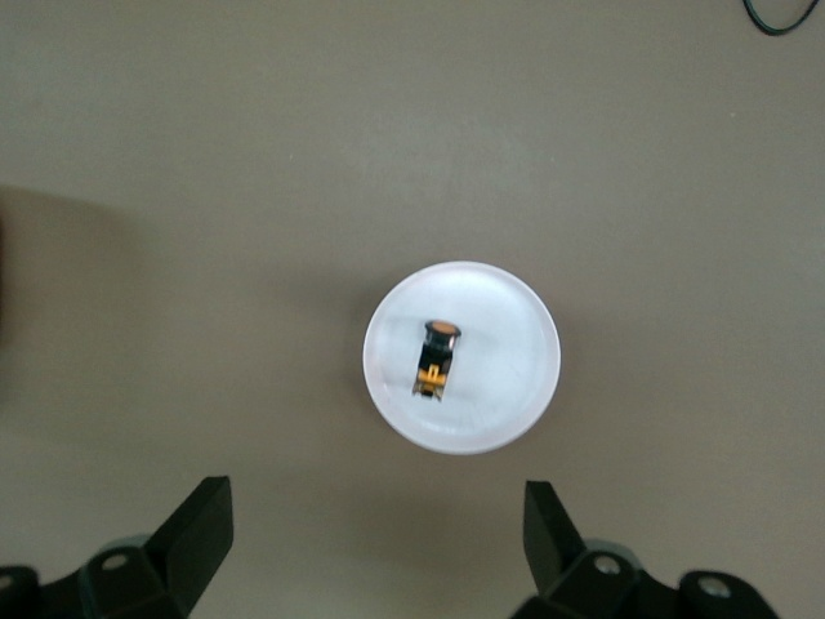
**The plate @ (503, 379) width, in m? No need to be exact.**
Roughly 0.19 m.

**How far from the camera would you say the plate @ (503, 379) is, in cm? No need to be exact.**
The camera is 48 cm from the plate @ (503, 379).

